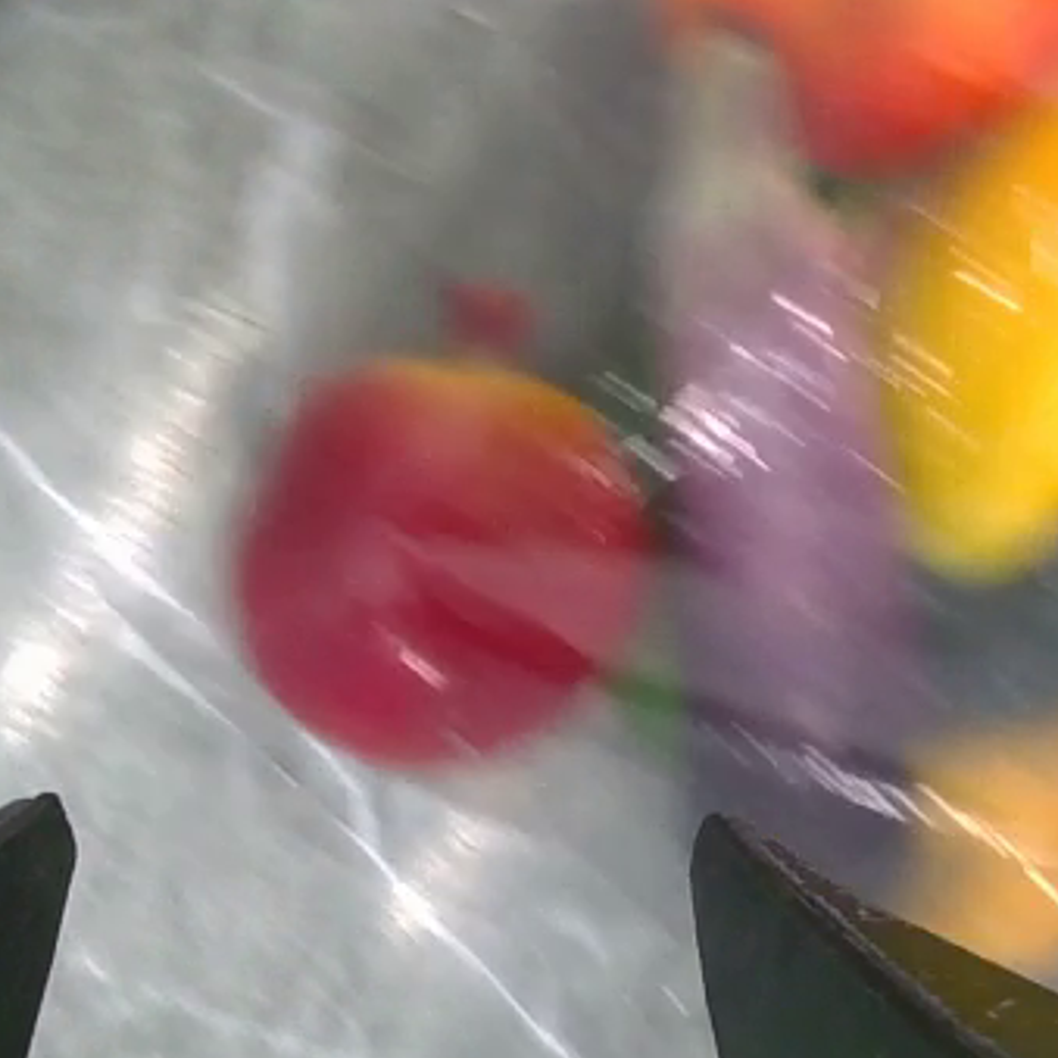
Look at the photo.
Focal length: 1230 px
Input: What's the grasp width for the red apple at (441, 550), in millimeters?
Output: 72
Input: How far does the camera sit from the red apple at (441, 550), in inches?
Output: 7.9
